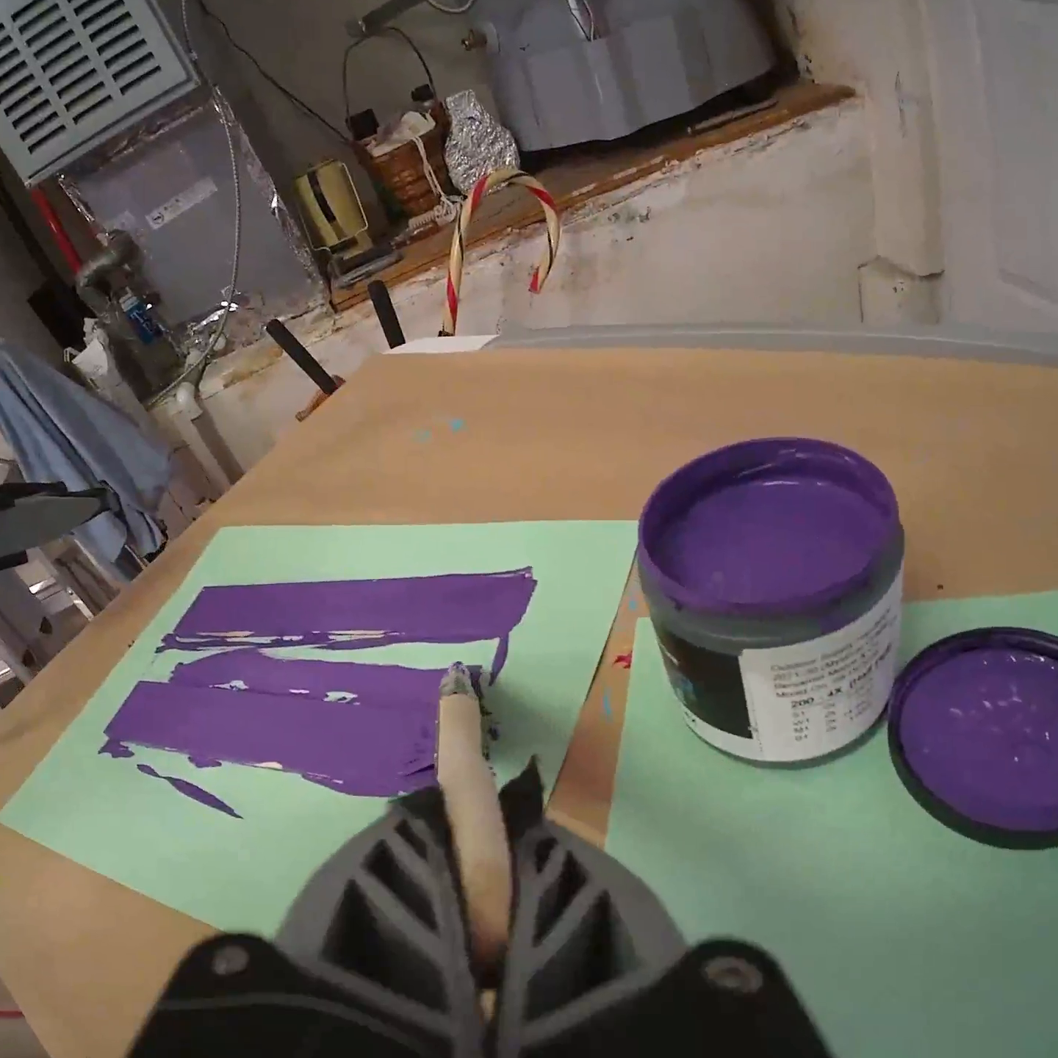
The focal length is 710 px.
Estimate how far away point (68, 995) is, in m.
0.253
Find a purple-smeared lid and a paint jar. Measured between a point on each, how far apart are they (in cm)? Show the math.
Purple-smeared lid: pixel (1017, 736), depth: about 19.2 cm
Paint jar: pixel (768, 564), depth: about 19.6 cm
Offset in the image plane: about 9.2 cm
Depth offset = 19.6 - 19.2 = 0.4 cm
Distance = sqrt(offset in the image plane^2 + depth offset^2) = sqrt(9.2^2 + 0.4^2) = 9.2 cm
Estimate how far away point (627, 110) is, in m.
1.273
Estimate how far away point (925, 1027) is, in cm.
15.7
